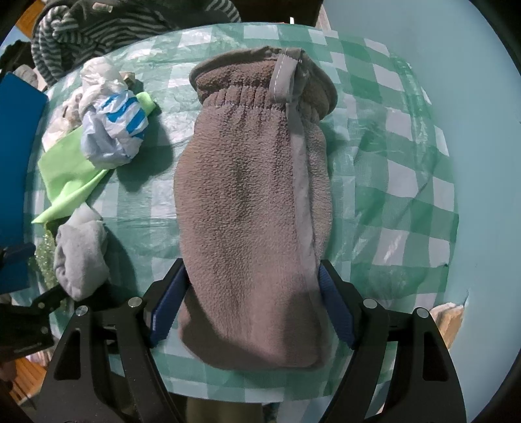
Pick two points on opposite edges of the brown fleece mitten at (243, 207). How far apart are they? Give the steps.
Actual size ≈ 8.4 cm
Opposite edges: (175, 206), (331, 210)
Apparent size = √((331 - 175)² + (210 - 206)²) = 156 px
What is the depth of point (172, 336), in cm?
13.4
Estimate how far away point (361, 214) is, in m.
0.133
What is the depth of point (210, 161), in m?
0.094
